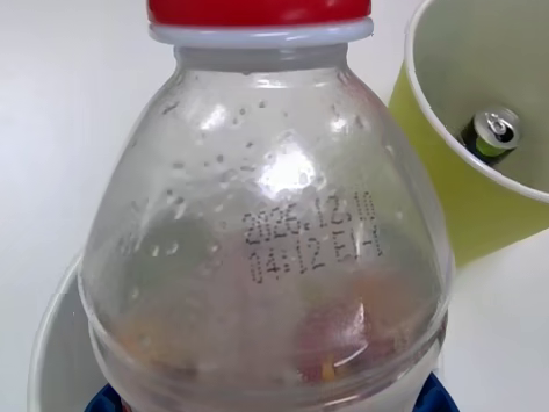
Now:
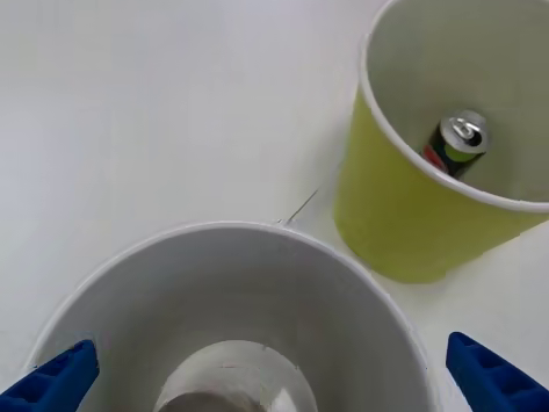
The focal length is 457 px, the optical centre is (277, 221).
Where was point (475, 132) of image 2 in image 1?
[507, 129]
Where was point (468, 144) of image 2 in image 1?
[499, 139]
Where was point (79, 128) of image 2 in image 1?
[121, 82]
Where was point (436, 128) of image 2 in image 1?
[471, 120]
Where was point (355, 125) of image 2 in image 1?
[393, 106]
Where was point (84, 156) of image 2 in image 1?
[123, 109]
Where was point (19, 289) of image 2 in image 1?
[50, 228]
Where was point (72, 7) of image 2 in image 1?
out of view
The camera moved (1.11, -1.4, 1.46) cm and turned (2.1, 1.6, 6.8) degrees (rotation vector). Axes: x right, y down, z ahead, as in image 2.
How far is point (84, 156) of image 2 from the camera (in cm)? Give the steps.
Same point in image 1: (123, 109)
Lens distortion: small
Without the rotation = (123, 109) rotated by (-2.1, -1.6, -6.8) degrees = (99, 145)
Parallax in x = 99 - 84 = 15 px
Pixels from centre = 99 - 277 = -178 px
Depth = (focal length * move right - pixels from centre * move ahead) / parallax = (457 * 1.11 - (-178) * 1.46) / 15 = (507.27 - (-259.88)) / 15 = 767.15 / 15 = 51.1 cm
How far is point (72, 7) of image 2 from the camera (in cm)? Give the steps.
Same point in image 1: out of view, so can't triangulate
Depth by eye ≈ 61.6 cm
